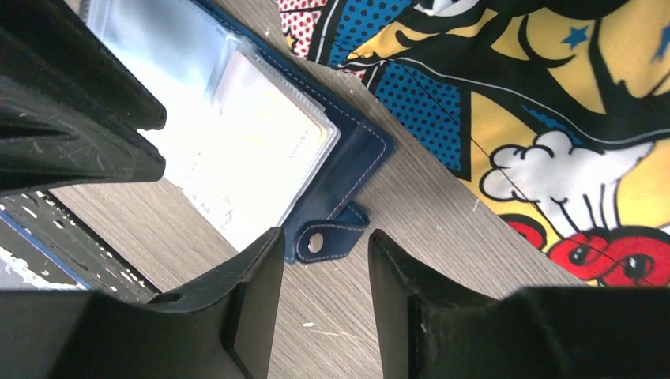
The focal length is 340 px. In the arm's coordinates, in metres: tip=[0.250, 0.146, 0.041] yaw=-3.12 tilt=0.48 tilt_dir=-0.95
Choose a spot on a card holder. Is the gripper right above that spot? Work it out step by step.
Card holder: pixel (326, 221)
Going straight down, the gripper lands at: (332, 219)
Error right in the image: about -0.002 m
Error up in the image: about -0.001 m
Image right, in the arm's axes = (cos(yaw), sin(yaw)) = (cos(-3.12), sin(-3.12)) = (-1.000, -0.022)
Image up, in the arm's axes = (-sin(yaw), cos(yaw)) = (0.022, -1.000)
Move = error right * image right + error up * image up = -0.002 * (-1.000, -0.022) + (-0.001) * (0.022, -1.000) = (0.002, 0.001) m
Target = tip + move = (0.250, 0.146) + (0.002, 0.001) = (0.252, 0.147) m
Distance to move = sqrt(0.002^2 + 0.001^2) = 0.002 m
Lined up (within 0.02 m)? 0.002 < 0.02, so yes
